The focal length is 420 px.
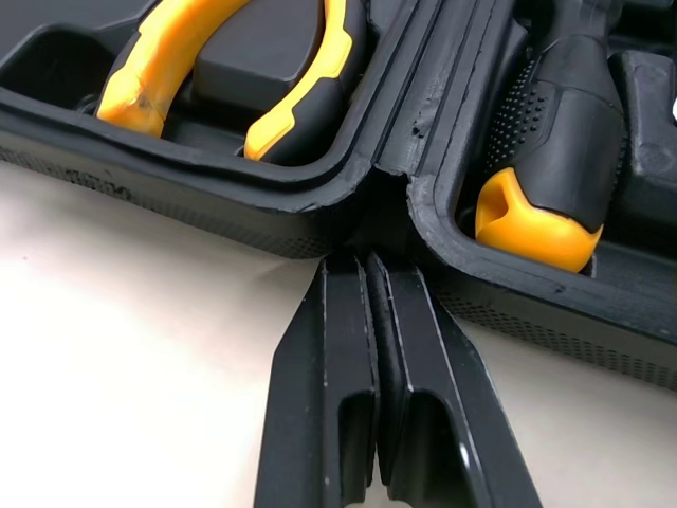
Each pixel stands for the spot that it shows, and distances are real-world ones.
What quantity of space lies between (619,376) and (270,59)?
10.6 cm

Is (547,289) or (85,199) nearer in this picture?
(547,289)

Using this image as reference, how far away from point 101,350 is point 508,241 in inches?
3.61

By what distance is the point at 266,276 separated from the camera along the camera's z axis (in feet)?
0.33

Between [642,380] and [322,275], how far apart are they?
0.07 metres

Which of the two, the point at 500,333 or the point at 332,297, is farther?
the point at 500,333

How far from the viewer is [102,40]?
0.11m

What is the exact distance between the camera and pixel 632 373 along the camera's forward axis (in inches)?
3.04

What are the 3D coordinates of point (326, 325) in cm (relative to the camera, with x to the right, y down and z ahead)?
(-0.2, 1.1, 6.2)

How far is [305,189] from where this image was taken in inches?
2.95

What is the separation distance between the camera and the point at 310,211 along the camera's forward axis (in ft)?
0.24

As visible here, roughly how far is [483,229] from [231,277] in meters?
0.06

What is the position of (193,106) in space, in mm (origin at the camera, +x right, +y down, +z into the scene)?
(-38, -38, 109)

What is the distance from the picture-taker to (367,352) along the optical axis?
0.06m

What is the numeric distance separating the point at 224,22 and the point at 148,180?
0.176ft

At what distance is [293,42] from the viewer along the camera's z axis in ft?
0.34

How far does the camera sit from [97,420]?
8.9 centimetres

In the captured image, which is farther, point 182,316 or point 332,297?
point 182,316

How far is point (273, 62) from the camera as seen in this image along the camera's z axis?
0.327 feet

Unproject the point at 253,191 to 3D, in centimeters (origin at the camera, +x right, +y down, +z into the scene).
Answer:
(-1.5, -1.1, 7.6)
